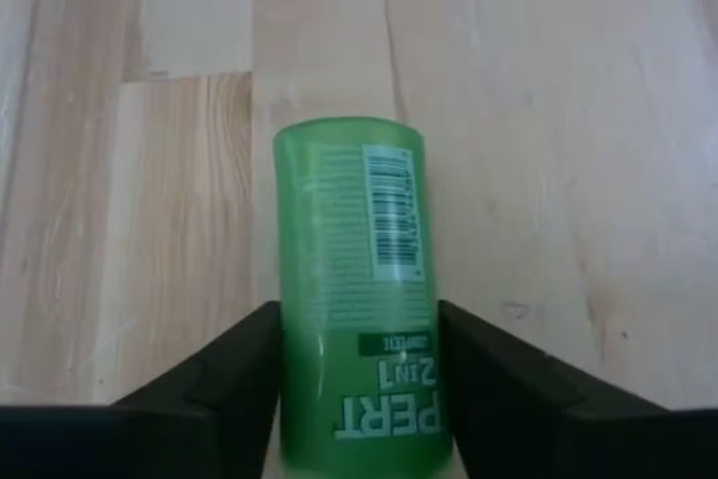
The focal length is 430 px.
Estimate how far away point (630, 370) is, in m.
0.10
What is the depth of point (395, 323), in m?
0.08
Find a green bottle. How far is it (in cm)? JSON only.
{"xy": [364, 430], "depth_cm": 8.0}
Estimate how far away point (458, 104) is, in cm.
11.7
